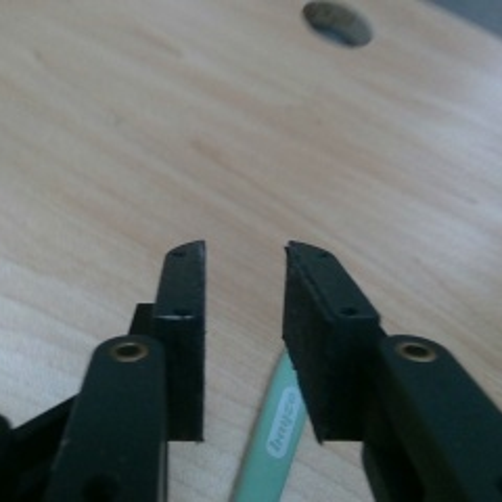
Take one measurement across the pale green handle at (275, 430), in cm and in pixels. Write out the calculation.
Real span ≈ 1.4 cm
Opposite edges: (255, 424), (297, 438)
Apparent span = sqrt((297 - 255)^2 + (438 - 424)^2) = 44 px
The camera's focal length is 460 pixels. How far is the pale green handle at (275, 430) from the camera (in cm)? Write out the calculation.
Depth = focal length * real span / apparent span = 460 * 1.4 / 44 = 14.6 cm
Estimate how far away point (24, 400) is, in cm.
14.4
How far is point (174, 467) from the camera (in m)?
0.144
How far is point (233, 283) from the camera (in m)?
0.182
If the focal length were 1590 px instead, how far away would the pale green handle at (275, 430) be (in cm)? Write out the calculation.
Depth = focal length * real span / apparent span = 1590 * 1.4 / 44 = 50.6 cm
